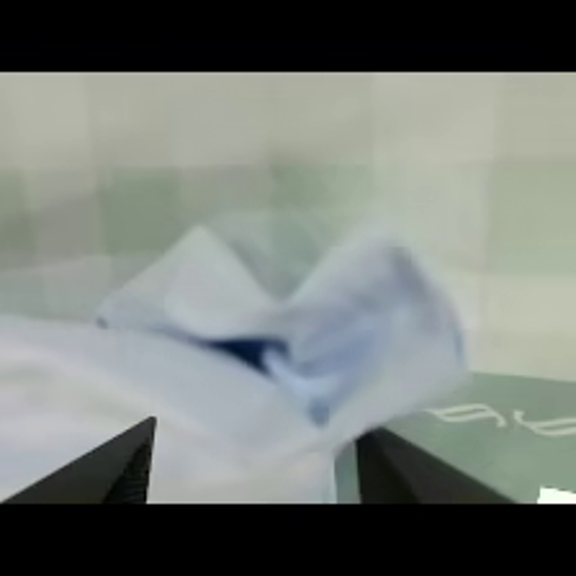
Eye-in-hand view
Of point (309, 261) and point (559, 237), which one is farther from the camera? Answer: Point (309, 261).
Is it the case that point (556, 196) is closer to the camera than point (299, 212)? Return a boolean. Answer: True
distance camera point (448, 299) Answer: 9.3 in.
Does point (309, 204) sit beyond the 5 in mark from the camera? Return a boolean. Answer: True
